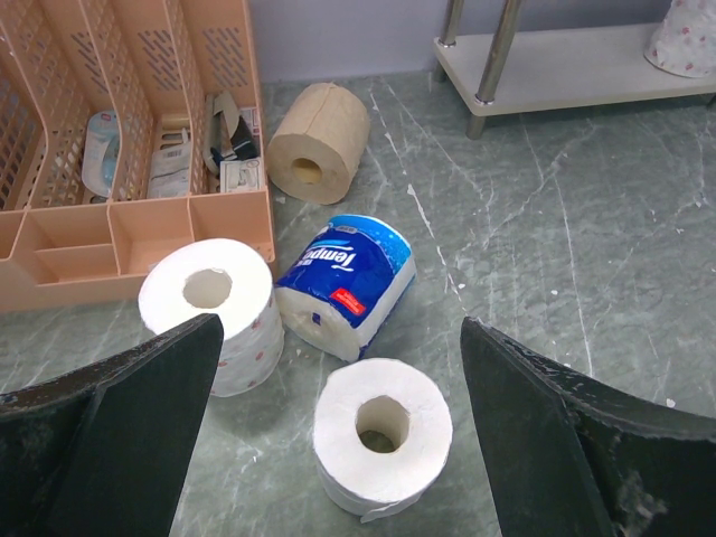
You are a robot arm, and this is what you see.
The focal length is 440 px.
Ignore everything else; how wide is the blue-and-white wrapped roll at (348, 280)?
about 0.100 m
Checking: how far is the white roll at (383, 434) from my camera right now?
about 0.395 m
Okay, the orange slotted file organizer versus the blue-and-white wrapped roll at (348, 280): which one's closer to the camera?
the blue-and-white wrapped roll
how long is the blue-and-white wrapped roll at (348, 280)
about 0.144 m
